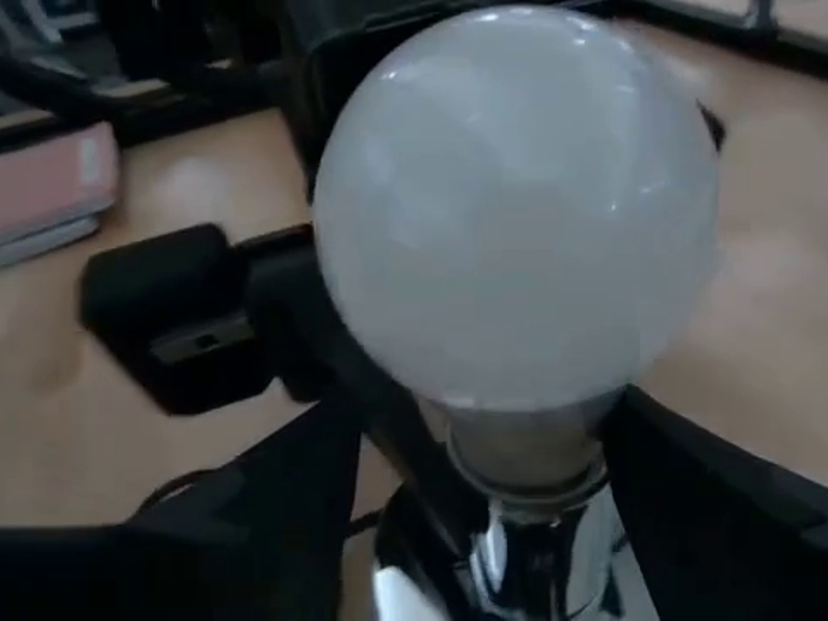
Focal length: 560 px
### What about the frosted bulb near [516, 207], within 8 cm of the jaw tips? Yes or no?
Yes.

